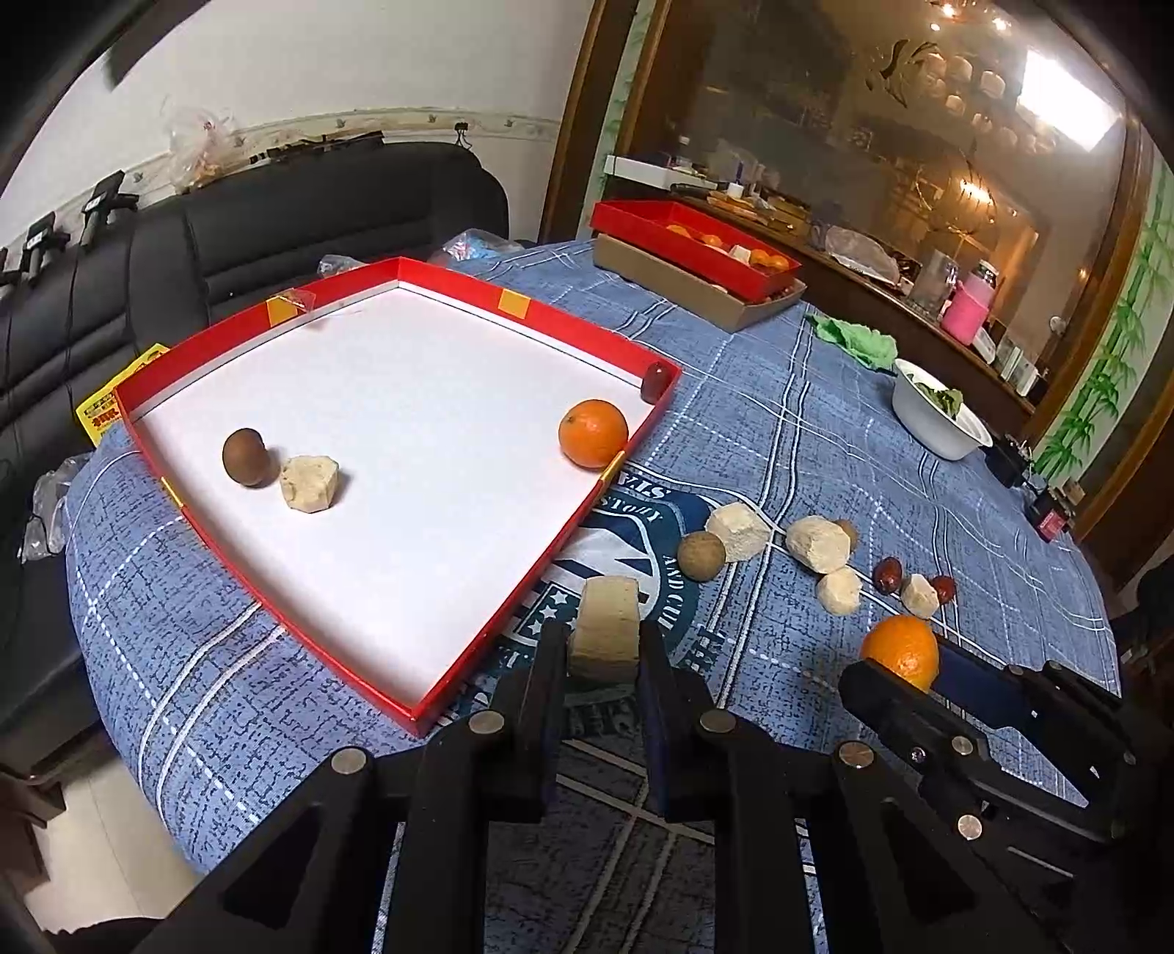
(1) Could you tell me the width of the small brown round fruit at <698, 555>, in centimetres? Leave out the unit.
Solution: 2.1
(2) The small brown round fruit at <698, 555> and the red tray at <642, 223>: which is further from the camera?
Solution: red tray
(3) What's the camera depth reading for the dark brown round fruit at <886, 574>, in centimetres? Leave out the unit.
Solution: 21.7
